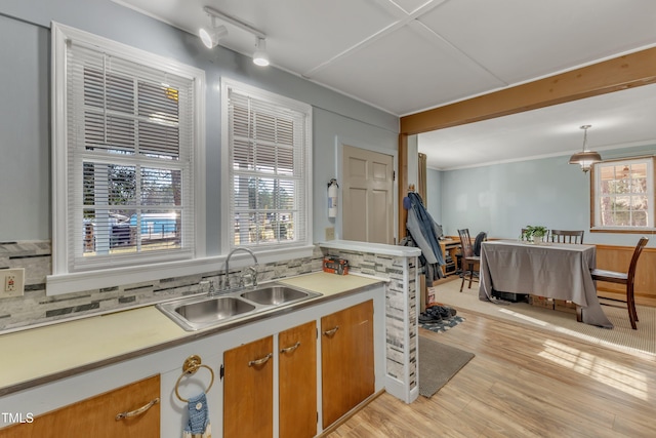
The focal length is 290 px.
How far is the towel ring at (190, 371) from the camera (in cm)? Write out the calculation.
Opposite edges: (188, 356), (188, 401)
Physical size ≈ 19.0 cm
Apparent size = 401 - 356 = 45 px
Depth = focal length × physical size / apparent size = 290 × 19.0 / 45 = 122.4 cm
